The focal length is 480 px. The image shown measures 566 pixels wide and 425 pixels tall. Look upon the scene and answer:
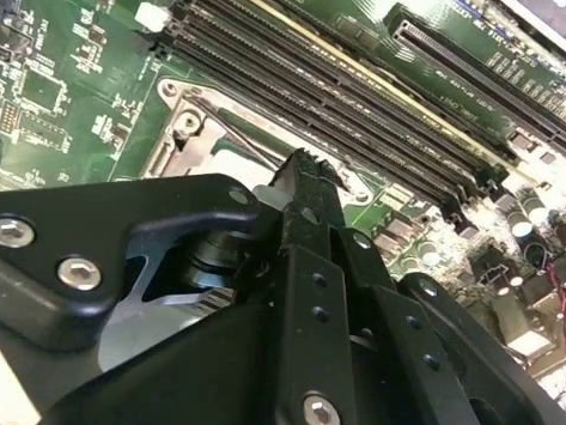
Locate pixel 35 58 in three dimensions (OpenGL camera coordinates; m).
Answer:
(-0.097, 0.060, -0.181)

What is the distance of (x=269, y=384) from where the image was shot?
2.65 inches

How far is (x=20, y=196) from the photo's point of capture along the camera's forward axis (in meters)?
0.08

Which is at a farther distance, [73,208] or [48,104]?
[48,104]

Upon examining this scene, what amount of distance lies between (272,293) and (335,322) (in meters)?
0.01

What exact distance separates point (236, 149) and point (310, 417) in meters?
0.14

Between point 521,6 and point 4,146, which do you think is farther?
point 4,146

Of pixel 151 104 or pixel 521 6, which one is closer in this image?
pixel 521 6

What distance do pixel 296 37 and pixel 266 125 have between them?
0.123 ft

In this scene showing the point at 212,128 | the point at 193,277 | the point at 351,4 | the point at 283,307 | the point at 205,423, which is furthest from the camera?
the point at 212,128

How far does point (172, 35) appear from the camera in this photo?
6.44 inches

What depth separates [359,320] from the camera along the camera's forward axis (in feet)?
0.33

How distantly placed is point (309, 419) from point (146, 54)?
0.511 ft

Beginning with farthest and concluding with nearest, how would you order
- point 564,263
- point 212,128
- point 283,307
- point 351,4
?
point 564,263 > point 212,128 > point 351,4 > point 283,307

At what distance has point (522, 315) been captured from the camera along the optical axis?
0.747ft

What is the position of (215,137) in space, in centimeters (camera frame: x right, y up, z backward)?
(-2.7, 3.0, -19.0)

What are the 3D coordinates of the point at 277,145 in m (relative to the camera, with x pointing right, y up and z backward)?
(-0.003, 0.028, -0.195)

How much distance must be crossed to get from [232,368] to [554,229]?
0.644 ft

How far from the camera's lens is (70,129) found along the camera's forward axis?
20.1cm

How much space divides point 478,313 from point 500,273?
0.03 metres

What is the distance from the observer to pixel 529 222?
0.677 feet

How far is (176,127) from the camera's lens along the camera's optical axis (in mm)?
192

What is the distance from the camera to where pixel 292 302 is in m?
0.08
